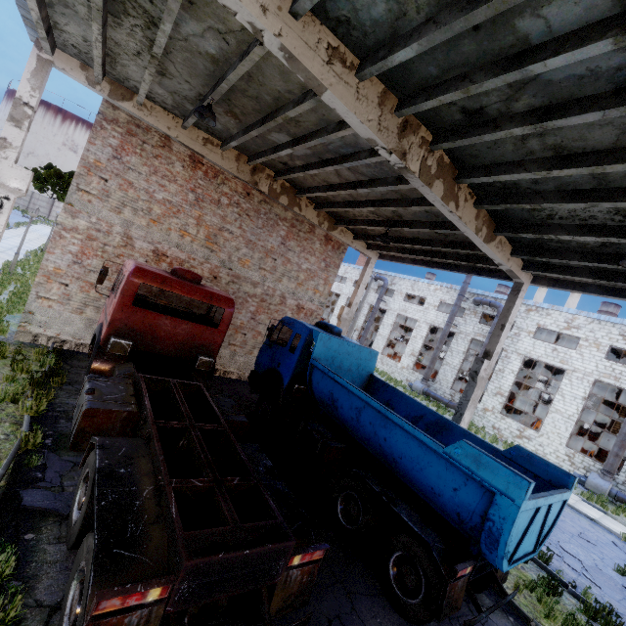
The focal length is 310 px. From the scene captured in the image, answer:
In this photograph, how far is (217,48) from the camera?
5871mm

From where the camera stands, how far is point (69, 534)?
172 inches

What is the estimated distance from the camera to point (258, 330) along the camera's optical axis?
13984mm

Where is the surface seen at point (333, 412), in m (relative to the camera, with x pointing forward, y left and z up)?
(8.50, -0.54, -2.70)

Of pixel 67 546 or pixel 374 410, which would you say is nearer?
pixel 67 546

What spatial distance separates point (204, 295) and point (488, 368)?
9.02 m

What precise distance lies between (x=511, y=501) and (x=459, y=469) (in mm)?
853

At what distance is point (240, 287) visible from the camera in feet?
42.7

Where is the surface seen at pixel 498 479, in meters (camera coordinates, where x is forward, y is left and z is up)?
(4.86, -2.88, -2.59)

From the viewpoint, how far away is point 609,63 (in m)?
3.72

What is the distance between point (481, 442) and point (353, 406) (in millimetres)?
3207

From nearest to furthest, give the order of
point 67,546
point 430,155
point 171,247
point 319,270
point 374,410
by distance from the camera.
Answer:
point 67,546 < point 430,155 < point 374,410 < point 171,247 < point 319,270

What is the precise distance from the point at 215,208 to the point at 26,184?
5.23m

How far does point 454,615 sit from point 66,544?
6.83 m

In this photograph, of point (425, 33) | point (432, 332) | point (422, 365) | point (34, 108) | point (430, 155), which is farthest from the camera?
point (432, 332)

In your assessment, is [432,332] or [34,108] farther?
[432,332]

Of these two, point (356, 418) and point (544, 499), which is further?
point (356, 418)

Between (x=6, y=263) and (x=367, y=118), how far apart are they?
1994 centimetres

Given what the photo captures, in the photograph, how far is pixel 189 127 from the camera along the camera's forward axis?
32.6 feet

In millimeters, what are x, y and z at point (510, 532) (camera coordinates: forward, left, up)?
(4617, -2907, -3239)

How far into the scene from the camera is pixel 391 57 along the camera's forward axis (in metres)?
4.34

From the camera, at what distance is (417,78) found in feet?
16.3

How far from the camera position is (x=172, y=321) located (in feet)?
26.7
